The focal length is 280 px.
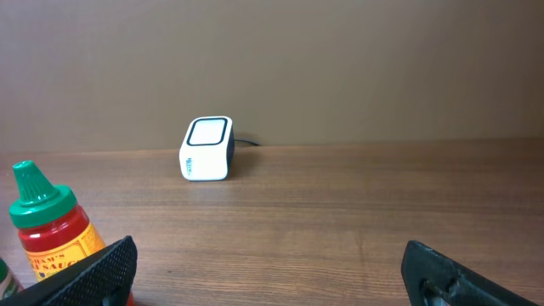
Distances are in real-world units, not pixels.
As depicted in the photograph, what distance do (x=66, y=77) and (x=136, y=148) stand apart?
21.5 centimetres

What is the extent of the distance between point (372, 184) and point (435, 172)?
0.385ft

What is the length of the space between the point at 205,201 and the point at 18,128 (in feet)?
1.98

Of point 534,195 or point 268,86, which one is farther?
point 268,86

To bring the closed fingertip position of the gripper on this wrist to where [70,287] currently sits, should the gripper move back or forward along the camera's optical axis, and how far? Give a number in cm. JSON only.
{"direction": "back", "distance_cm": 3.0}

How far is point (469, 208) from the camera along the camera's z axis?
38.7cm

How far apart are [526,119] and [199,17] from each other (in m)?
0.69

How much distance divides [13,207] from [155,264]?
179 millimetres

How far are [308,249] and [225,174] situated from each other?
223 millimetres

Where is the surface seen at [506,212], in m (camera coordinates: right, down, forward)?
(0.324, 0.082, 0.374)

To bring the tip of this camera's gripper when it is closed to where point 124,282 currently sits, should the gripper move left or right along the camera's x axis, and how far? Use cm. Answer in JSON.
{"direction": "left", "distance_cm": 4.6}

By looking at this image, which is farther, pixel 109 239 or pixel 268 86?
pixel 268 86

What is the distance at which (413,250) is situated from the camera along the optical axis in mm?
88

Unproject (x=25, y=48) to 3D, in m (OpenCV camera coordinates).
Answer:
(-0.538, -0.227, 0.601)

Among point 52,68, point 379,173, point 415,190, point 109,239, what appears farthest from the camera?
point 52,68

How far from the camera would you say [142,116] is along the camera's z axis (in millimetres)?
643

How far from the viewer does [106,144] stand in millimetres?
687

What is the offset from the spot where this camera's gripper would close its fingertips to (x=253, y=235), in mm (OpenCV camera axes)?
(-21, 79, 279)

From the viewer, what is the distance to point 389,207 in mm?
403

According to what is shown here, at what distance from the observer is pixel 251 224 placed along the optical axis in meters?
0.39

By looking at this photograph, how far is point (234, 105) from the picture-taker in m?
0.61

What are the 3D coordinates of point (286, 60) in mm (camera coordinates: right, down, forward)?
(35, -184, 554)

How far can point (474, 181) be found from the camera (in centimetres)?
44.3

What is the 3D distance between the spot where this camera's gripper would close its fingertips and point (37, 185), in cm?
19.5

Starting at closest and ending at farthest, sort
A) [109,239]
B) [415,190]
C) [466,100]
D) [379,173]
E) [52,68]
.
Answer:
1. [109,239]
2. [415,190]
3. [379,173]
4. [466,100]
5. [52,68]

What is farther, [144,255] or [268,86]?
[268,86]

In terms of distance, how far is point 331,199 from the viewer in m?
0.43
